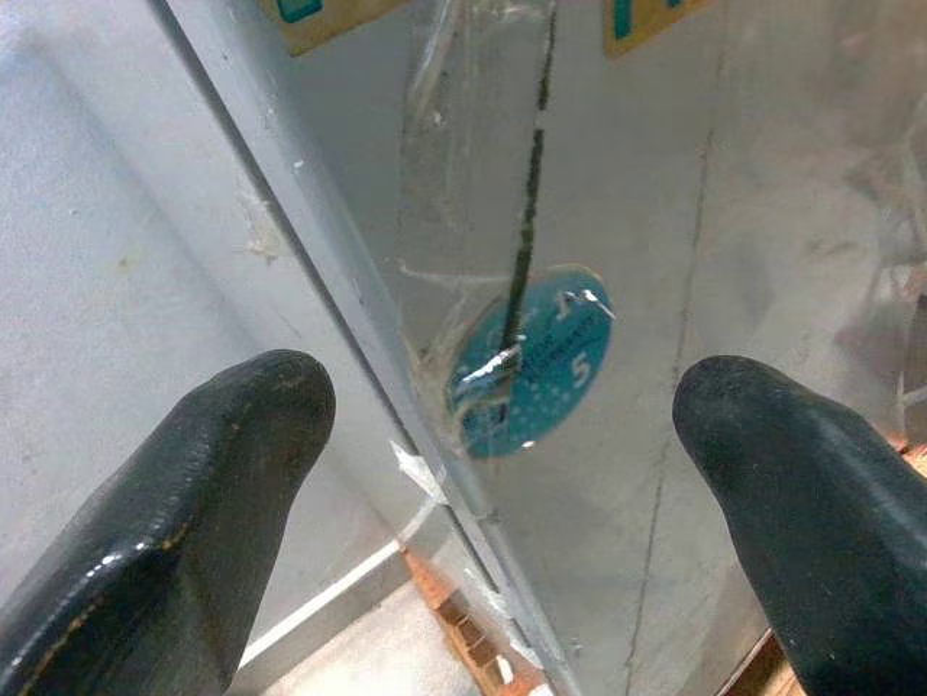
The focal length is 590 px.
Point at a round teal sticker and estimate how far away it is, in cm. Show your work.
Pixel: (507, 399)
Endpoints: (462, 439), (599, 279)
Size in pixels = √((599 − 462)² + (439 − 279)²) = 211 px
Actual size ≈ 7.1 cm
Distance = focal length × actual size / size in pixels = 590 × 7.1 / 211 = 19.9 cm
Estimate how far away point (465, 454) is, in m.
0.20
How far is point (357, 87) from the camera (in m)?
0.13
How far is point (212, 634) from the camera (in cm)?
6.4
